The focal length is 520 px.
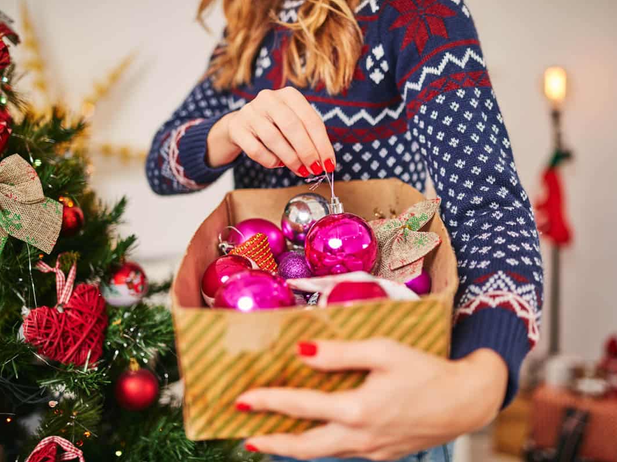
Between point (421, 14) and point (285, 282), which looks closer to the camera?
point (285, 282)

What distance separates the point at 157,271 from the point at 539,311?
1388 millimetres

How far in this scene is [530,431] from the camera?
6.22 feet

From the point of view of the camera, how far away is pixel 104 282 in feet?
2.27

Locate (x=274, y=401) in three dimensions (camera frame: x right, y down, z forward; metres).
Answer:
(-0.02, 0.11, 0.33)

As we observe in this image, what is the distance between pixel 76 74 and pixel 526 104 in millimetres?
1663

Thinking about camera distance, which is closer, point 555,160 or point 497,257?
point 497,257

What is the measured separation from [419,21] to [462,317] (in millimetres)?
370

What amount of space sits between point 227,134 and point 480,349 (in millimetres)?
411

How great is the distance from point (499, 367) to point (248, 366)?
176mm

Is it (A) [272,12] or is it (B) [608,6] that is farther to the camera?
(B) [608,6]

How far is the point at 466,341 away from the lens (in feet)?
1.32

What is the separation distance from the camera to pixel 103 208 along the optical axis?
0.74 m

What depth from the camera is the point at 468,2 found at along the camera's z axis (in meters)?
2.03

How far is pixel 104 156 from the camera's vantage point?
5.43 feet

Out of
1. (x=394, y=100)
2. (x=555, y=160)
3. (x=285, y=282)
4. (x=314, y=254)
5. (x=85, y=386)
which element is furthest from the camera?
(x=555, y=160)

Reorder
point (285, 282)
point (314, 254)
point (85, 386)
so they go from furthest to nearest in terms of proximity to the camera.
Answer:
point (85, 386) → point (314, 254) → point (285, 282)

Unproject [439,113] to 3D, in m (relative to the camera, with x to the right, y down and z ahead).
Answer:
(0.14, -0.13, 0.57)

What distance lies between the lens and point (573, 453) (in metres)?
1.76

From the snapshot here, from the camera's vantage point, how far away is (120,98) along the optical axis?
1653 mm

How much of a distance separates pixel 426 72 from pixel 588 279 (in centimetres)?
196

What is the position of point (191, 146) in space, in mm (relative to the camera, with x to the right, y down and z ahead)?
(-161, -116, 714)

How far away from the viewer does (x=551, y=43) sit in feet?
6.73
